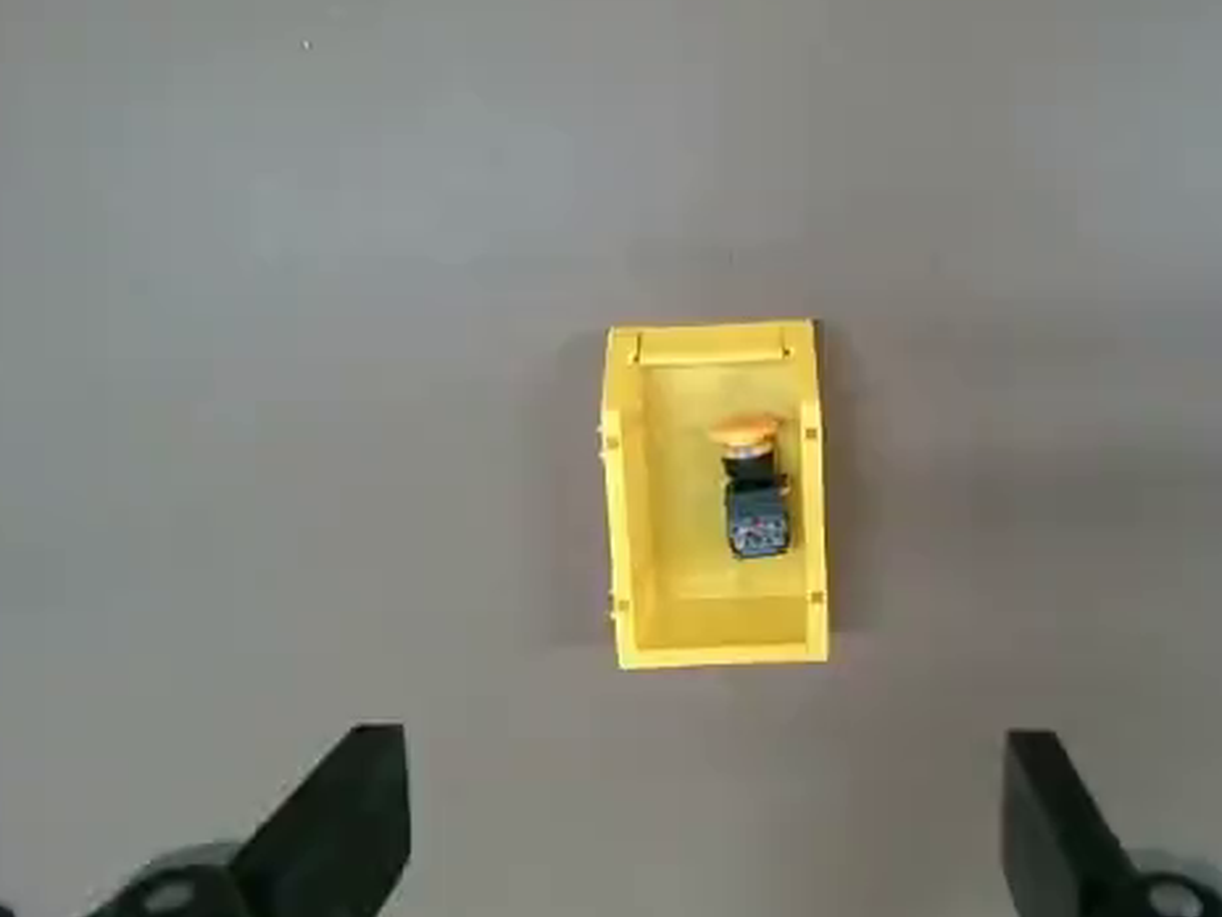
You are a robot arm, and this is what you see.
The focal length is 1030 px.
What gripper opening do I need for the yellow box, in cm? Answer in a sentence.
Answer: The physical width of the yellow box comes out to 11.2 centimeters.
Please report the distance between the lens and the yellow box. (in cm) Answer in a sentence.
Answer: The camera is separated from the yellow box by 61.0 centimeters.
What is the longest dimension of the yellow box, in cm? Answer in a sentence.
Answer: Tip to tip, the yellow box measures about 18.3 centimeters.
